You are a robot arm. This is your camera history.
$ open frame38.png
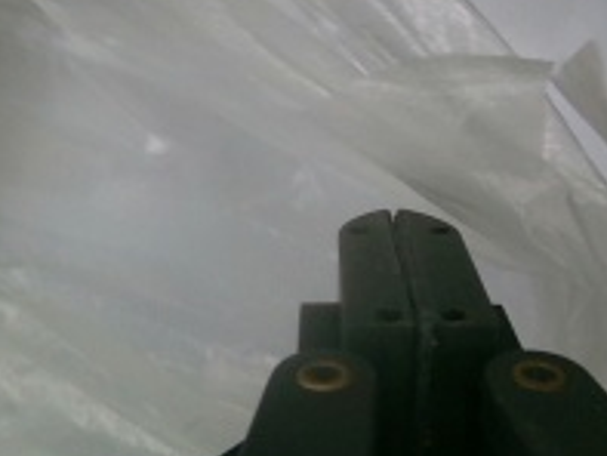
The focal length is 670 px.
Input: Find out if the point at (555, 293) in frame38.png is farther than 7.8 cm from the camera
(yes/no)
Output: yes
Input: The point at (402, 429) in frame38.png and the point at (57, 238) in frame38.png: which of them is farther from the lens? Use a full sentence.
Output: Comparing the point at (57, 238) in frame38.png and the point at (402, 429) in frame38.png, the more distant object is the point at (57, 238) in frame38.png.
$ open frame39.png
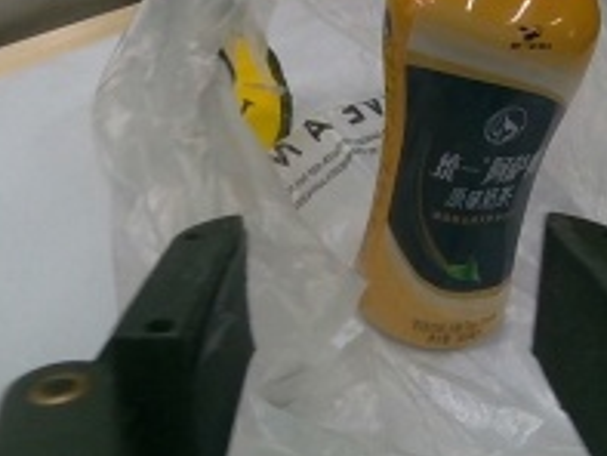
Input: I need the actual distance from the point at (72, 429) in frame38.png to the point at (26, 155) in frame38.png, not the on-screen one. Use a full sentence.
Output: The distance of the point at (72, 429) in frame38.png from the point at (26, 155) in frame38.png is about 7.5 cm.
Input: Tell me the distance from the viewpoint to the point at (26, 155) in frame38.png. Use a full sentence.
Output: The range from the camera to the point at (26, 155) in frame38.png is 18.5 cm.
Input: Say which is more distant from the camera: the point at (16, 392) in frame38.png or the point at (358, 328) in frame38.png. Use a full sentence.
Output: Of the point at (16, 392) in frame38.png and the point at (358, 328) in frame38.png, the one sitting further away is the point at (16, 392) in frame38.png.
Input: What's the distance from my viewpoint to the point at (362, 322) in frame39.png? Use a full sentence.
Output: The z-distance from the camera to the point at (362, 322) in frame39.png is 25.4 cm.
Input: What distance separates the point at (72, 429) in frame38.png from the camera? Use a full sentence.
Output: The estimated depth of the point at (72, 429) in frame38.png from the camera is 15.9 cm.
